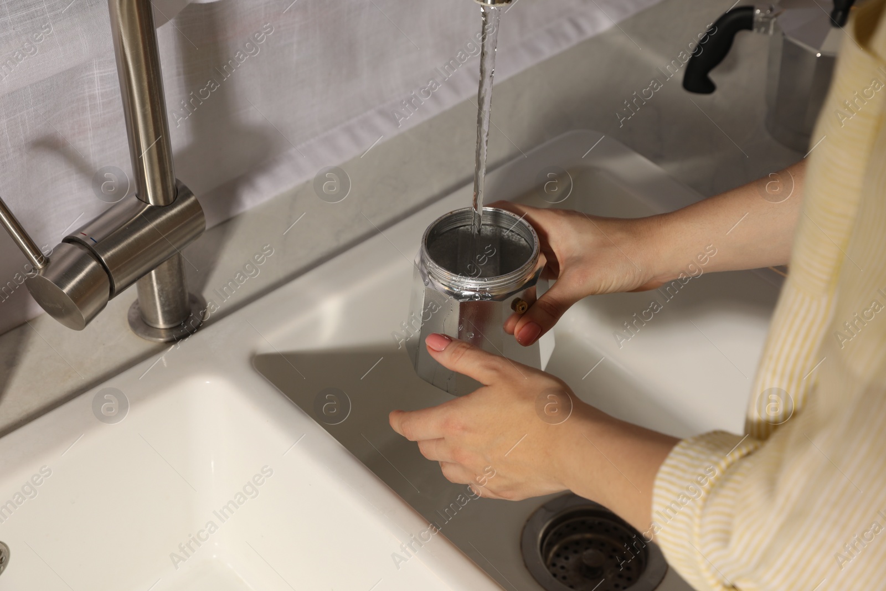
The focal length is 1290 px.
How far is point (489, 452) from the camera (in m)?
0.700
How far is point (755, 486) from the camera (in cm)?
58.3
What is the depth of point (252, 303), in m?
0.807
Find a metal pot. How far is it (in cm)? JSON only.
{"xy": [475, 291], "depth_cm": 72.7}
